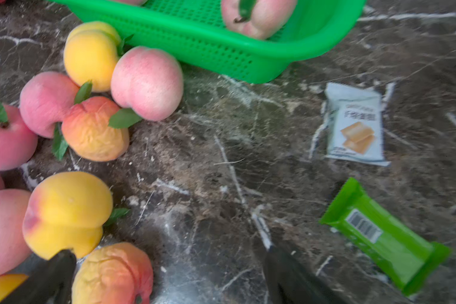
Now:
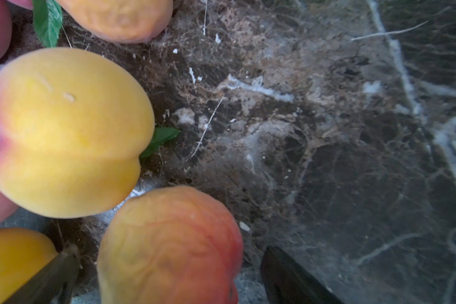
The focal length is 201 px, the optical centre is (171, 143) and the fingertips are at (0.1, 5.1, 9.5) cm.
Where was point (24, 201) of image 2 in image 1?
[40, 249]
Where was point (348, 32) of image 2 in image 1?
[212, 160]
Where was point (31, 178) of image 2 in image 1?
[48, 237]
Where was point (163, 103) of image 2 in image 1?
[122, 192]
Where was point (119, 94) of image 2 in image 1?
[94, 196]
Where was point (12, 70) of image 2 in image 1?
[46, 187]
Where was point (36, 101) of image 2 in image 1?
[56, 201]
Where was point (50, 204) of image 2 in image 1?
[53, 251]
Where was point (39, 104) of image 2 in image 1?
[57, 203]
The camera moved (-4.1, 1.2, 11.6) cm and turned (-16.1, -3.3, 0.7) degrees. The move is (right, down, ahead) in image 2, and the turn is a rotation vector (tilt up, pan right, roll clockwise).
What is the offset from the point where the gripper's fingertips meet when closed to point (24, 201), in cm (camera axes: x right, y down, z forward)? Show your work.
Match in image 1: (40, 249)
Lens distortion: small
With the camera's turn undone = (40, 249) rotated by (16.1, 3.3, -0.7) degrees = (68, 184)
Parallax in x = 68 - 24 = 44 px
Pixels from centre = 68 - 171 = -103 px
Depth = (focal length · move right - pixels from centre · move ahead) / parallax = (201 · (-4.1) - (-103) · 11.6) / 44 = (-824.1 - (-1194.8)) / 44 = 370.7 / 44 = 8.4 cm
Right of the camera ≈ -6.2 cm
Down from the camera ≈ 2.2 cm
Offset = (right, down, depth) - fingertips = (-6.2, 2.2, 8.4) - (0.1, 5.1, 9.5) = (-6.3, -2.9, -1.1) cm
Between the fingers? no
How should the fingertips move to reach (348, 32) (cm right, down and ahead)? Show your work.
Match in image 1: (212, 160)
Lens distortion: small
With the camera's turn undone = (212, 160) rotated by (16.1, 3.3, -0.7) degrees = (225, 102)
Parallax in x = 225 - 348 = -123 px
Pixels from centre = 225 - 171 = 54 px
Depth = (focal length · move right - pixels from centre · move ahead) / parallax = (201 · (-4.1) - 54 · 11.6) / (-123) = (-824.1 - 626.4) / (-123) = -1450.5 / (-123) = 11.8 cm
Right of the camera ≈ 10.5 cm
Down from the camera ≈ -6.1 cm
Offset = (right, down, depth) - fingertips = (10.5, -6.1, 11.8) - (0.1, 5.1, 9.5) = (10.4, -11.2, 2.3) cm
Between the fingers? no
